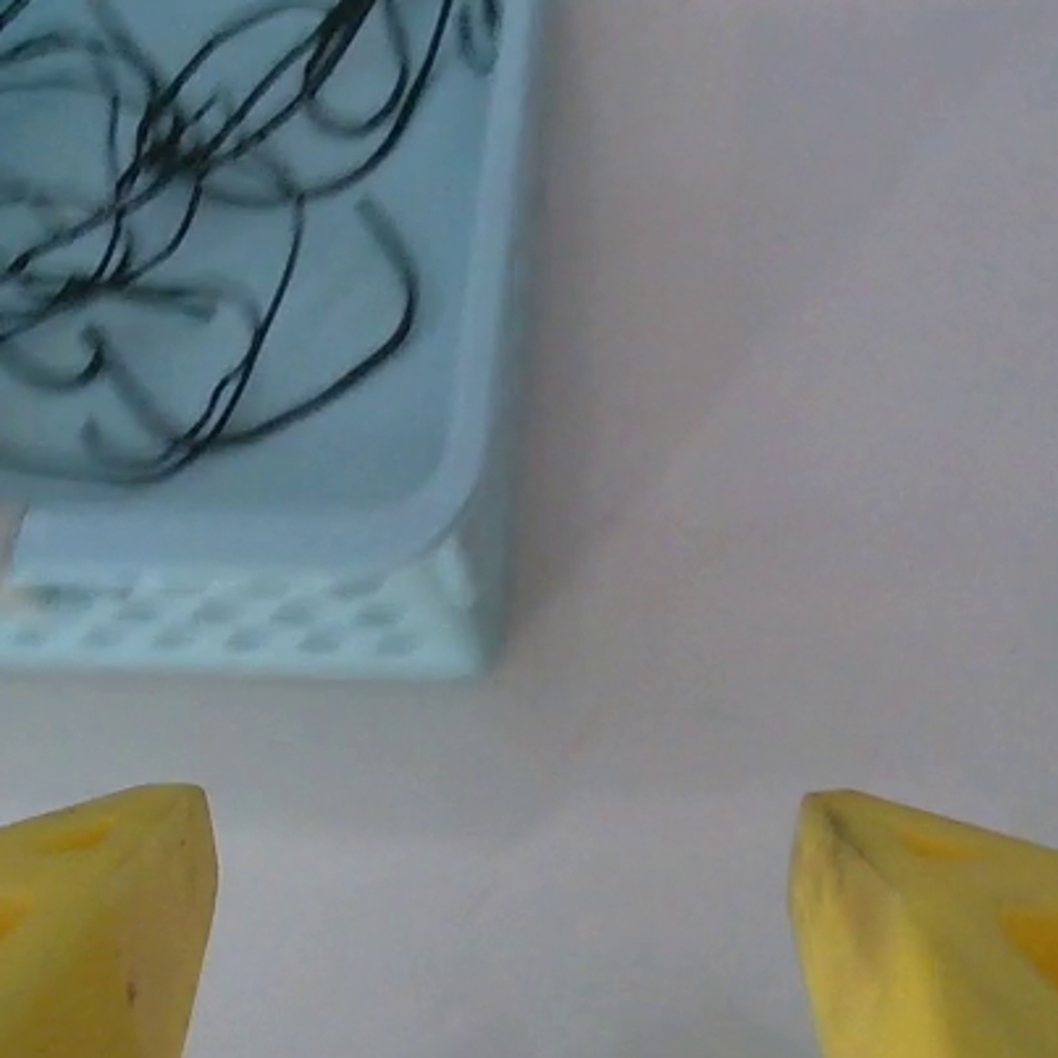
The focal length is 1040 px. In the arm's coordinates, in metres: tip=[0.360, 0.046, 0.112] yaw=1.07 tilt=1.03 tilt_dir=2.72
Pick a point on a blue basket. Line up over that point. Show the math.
Blue basket: pixel (232, 544)
Where the gripper would land: (571, 968)
Offset right in the picture ≈ -0.038 m
Offset up in the picture ≈ 0.043 m
Picture right, in the arm's axes = (cos(yaw), sin(yaw)) = (cos(1.07), sin(1.07)) = (0.480, 0.877)
Picture up, in the arm's axes = (-sin(yaw), cos(yaw)) = (-0.877, 0.480)
Move = offset right × picture right + offset up × picture up = -0.038 × (0.480, 0.877) + 0.043 × (-0.877, 0.480) = (-0.056, -0.013) m
New position = tip + move = (0.360, 0.046) + (-0.056, -0.013) = (0.304, 0.033) m
Length of the move = √((-0.056)² + (-0.013)²) = 0.057 m
Already lined up (within 0.02 m)? 0.057 ≥ 0.02, so no
